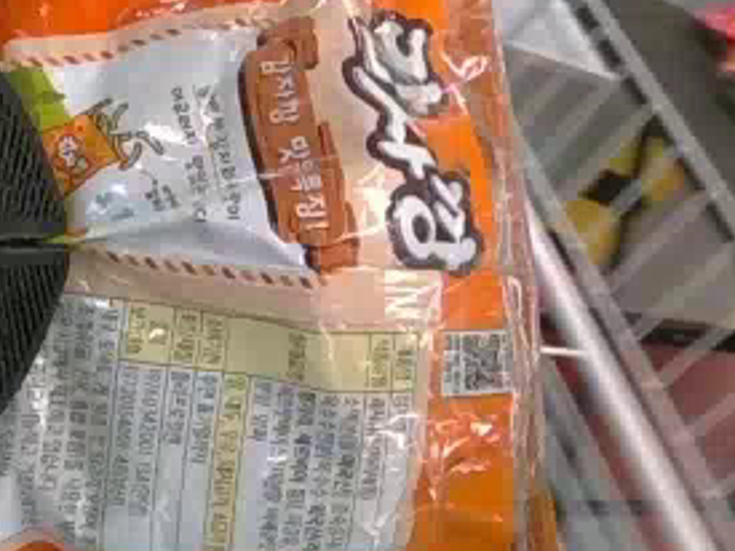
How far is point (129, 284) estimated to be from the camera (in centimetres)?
17.4

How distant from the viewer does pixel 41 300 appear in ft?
0.546

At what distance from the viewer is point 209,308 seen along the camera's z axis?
0.175 meters

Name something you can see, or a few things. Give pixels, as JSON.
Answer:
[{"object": "orange snack bag", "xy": [220, 434]}]

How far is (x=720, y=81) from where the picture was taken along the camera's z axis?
4.687 ft
